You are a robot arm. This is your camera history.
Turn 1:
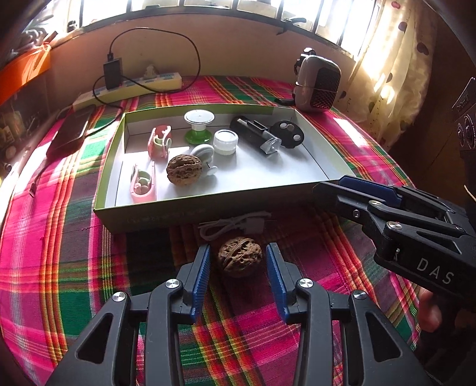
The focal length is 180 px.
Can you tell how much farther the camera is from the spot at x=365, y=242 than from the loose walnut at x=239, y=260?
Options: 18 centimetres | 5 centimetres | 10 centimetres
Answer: 5 centimetres
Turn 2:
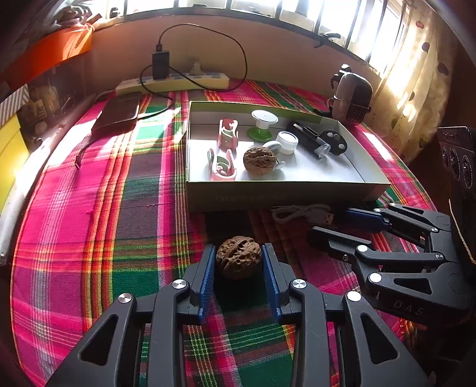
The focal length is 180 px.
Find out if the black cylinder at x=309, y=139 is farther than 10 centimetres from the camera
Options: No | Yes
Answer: Yes
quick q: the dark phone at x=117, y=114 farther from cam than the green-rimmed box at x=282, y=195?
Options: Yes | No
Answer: Yes
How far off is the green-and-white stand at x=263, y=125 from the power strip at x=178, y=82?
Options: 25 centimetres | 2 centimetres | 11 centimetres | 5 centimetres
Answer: 25 centimetres
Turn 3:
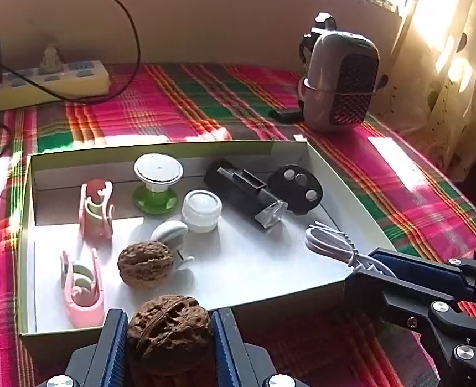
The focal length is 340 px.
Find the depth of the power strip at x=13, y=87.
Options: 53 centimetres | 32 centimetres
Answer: 32 centimetres
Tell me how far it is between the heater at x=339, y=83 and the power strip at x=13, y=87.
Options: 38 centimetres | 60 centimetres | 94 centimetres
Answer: 38 centimetres
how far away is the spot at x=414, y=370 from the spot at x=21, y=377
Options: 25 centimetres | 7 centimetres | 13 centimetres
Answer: 25 centimetres
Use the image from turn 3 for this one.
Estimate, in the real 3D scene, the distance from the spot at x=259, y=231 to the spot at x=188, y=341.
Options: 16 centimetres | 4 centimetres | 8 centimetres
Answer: 16 centimetres
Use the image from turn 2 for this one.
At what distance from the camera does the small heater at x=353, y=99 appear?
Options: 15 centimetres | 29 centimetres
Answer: 29 centimetres
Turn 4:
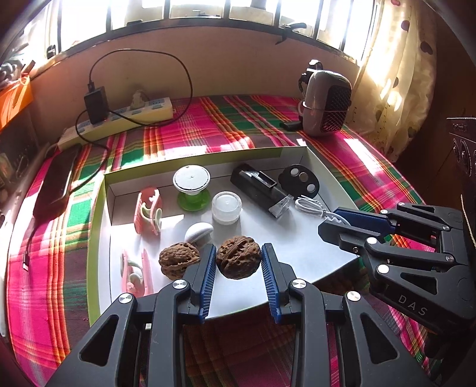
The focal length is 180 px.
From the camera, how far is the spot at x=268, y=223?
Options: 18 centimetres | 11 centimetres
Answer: 18 centimetres
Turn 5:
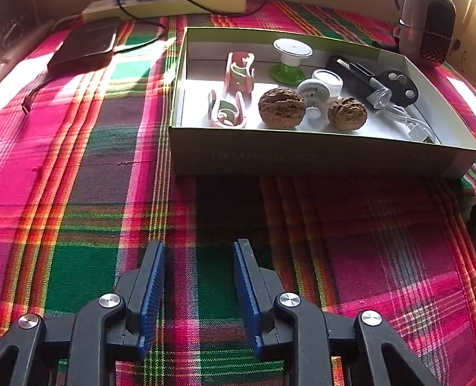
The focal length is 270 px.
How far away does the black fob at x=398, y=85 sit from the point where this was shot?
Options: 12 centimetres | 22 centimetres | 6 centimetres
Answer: 22 centimetres
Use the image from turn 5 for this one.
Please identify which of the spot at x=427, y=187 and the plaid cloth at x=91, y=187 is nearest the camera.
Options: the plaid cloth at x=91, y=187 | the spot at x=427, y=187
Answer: the plaid cloth at x=91, y=187
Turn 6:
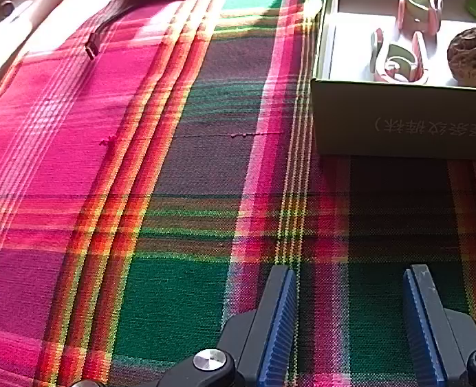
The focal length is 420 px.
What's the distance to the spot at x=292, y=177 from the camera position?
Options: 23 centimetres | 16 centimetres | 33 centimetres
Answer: 16 centimetres
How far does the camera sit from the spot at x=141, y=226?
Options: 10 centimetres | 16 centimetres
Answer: 16 centimetres
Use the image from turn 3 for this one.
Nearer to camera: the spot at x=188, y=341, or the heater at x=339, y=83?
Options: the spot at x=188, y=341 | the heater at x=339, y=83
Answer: the spot at x=188, y=341
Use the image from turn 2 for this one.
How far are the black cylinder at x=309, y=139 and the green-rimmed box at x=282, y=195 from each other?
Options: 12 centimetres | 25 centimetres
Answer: 12 centimetres
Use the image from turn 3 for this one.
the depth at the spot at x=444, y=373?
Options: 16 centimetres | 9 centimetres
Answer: 9 centimetres
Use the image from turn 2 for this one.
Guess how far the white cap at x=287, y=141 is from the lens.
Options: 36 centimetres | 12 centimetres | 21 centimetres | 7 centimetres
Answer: 21 centimetres
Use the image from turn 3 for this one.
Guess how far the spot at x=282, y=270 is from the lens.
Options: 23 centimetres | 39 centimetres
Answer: 23 centimetres
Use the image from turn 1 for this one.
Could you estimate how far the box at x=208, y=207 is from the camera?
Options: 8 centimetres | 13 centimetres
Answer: 13 centimetres
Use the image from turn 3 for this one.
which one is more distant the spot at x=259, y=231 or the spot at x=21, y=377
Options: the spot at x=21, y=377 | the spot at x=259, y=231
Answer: the spot at x=259, y=231
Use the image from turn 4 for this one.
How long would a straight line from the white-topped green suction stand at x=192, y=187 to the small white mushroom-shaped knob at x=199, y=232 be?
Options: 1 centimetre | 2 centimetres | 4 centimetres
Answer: 4 centimetres
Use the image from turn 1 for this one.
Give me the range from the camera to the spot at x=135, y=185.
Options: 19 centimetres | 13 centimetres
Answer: 13 centimetres
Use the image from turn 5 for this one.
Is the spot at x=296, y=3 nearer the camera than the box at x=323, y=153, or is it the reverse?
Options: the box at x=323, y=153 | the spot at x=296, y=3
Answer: the box at x=323, y=153
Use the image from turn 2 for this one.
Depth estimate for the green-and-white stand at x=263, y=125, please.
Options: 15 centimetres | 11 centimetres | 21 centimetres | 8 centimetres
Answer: 21 centimetres
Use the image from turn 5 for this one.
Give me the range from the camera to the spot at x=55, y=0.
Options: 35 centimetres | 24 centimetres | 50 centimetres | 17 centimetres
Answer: 35 centimetres
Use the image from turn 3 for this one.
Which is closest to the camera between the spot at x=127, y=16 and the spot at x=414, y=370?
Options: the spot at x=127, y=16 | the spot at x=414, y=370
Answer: the spot at x=414, y=370
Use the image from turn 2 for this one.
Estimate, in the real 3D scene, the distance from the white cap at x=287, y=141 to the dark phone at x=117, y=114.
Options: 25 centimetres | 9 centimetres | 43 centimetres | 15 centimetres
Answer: 25 centimetres
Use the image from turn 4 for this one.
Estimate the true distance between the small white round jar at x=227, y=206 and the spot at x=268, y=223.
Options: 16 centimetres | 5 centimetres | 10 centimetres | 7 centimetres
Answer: 5 centimetres
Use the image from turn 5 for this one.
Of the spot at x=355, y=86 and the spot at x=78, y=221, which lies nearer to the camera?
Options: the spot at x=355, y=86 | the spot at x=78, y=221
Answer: the spot at x=78, y=221
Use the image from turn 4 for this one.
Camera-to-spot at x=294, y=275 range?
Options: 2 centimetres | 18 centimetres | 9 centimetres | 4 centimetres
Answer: 9 centimetres
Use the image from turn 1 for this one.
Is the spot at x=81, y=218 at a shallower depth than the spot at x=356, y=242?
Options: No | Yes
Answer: Yes
